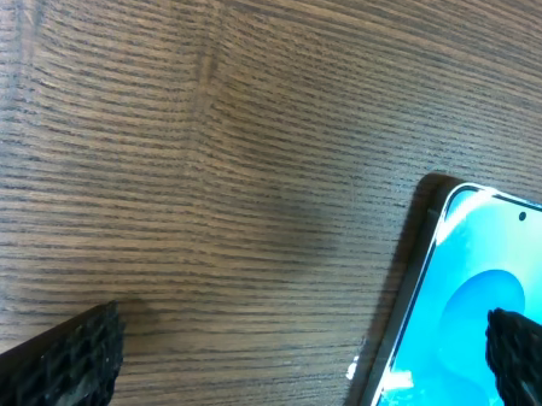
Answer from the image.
What's the depth of the phone @ (495, 248) in this frame?

5.4 inches

Where's the phone @ (495, 248) relative to the claw, left or right?

Right

